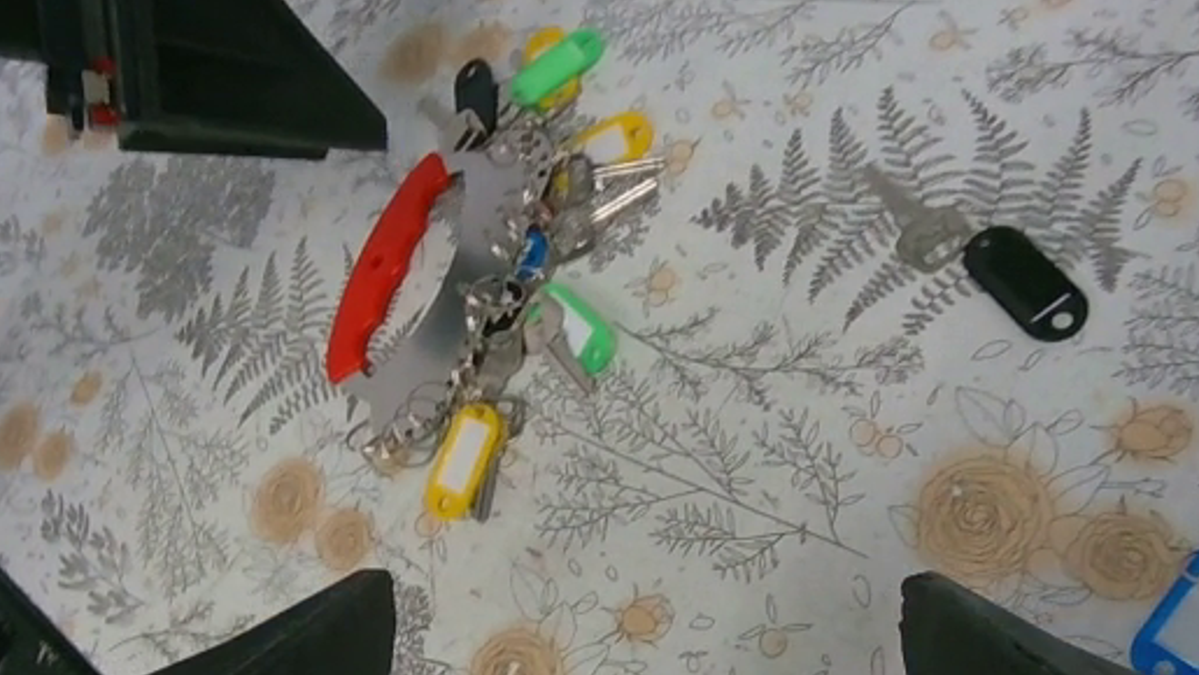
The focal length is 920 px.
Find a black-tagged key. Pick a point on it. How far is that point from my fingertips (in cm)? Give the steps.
Where the fingertips would meet: pixel (646, 590), depth ≈ 14.9 cm
Black-tagged key: pixel (1006, 266), depth ≈ 30.2 cm
Ahead = object depth − fingertip depth = 30.2 − 14.9 = 15.3 cm
Right of the fingertips ≈ 11.9 cm
Down from the fingertips ≈ -8.8 cm
Straight-line distance = √(ahead² + right² + down²) = √(15.3² + 11.9² + (-8.8)²) = 21.3 cm
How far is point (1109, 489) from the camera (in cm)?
27.2
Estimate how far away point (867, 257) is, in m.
0.327
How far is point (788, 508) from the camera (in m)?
0.310
